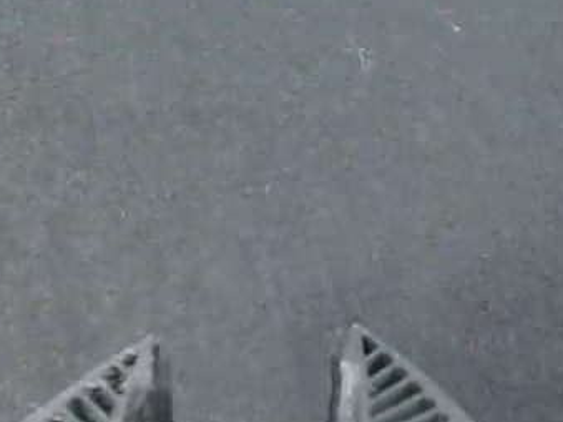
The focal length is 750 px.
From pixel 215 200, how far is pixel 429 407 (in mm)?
97

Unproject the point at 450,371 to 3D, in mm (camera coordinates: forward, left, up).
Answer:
(177, -39, -37)

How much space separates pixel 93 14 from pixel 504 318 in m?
0.141

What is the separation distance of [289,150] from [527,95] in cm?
6.3

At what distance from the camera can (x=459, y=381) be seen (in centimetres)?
17.6

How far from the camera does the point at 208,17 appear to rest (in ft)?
0.716

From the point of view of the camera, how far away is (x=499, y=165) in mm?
197

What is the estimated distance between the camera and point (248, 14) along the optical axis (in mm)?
218

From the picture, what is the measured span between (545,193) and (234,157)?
0.258 feet

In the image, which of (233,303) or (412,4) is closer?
(233,303)

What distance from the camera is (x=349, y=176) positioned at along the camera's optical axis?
19.7 cm

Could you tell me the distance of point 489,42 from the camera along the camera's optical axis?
0.211 metres

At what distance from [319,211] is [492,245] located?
43 mm

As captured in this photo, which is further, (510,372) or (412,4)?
(412,4)

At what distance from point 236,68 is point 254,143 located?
0.024 metres

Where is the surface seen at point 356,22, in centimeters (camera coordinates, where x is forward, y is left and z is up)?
(21.5, -2.0, 5.2)

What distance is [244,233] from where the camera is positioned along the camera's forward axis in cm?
19.2

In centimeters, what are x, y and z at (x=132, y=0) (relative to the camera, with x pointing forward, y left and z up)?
(22.2, 4.4, 6.1)

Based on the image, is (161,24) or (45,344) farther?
(161,24)

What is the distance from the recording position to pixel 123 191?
198 mm

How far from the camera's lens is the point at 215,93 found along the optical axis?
0.683 feet
